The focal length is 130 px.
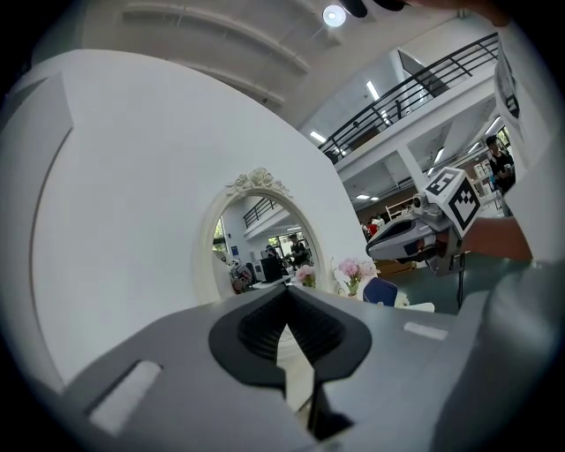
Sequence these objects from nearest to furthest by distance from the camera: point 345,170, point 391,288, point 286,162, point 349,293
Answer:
point 349,293 → point 286,162 → point 391,288 → point 345,170

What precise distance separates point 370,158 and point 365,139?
2.004 ft

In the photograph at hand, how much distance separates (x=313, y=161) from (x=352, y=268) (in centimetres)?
87.0

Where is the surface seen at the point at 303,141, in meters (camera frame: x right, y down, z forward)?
(0.170, -0.728, 1.062)

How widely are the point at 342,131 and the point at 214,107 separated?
12.015ft

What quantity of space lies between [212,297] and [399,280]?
3128 millimetres

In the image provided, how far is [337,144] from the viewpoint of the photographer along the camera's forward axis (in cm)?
309.2

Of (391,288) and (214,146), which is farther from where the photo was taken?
(391,288)

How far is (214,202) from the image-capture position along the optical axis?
14.90 inches

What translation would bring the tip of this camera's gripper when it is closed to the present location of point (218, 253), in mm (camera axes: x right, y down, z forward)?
(-200, 34, 253)

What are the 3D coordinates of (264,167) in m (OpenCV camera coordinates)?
(-0.090, -0.262, 0.584)

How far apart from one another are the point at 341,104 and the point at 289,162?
4.548 m

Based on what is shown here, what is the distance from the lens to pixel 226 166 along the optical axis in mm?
456

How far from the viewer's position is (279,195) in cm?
56.4

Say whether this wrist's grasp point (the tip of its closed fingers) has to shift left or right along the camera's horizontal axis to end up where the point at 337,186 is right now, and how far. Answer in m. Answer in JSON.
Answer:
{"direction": "right", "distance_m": 0.479}

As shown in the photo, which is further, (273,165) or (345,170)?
(345,170)

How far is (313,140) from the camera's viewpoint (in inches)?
169.38

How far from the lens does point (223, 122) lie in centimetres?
53.3

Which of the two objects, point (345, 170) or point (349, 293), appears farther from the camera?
point (345, 170)

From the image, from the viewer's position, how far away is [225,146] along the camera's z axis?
0.487 meters

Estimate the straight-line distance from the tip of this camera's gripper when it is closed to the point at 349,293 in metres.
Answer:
0.599

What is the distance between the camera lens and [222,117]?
538 millimetres

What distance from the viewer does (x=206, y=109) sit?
19.38 inches

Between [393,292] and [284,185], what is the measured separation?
4.019 ft

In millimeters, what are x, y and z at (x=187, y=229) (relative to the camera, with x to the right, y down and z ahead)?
(-263, 16, 318)

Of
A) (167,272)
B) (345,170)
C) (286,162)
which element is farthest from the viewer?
(345,170)

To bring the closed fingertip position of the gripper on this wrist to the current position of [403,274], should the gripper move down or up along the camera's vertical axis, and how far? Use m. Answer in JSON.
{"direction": "down", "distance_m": 1.023}
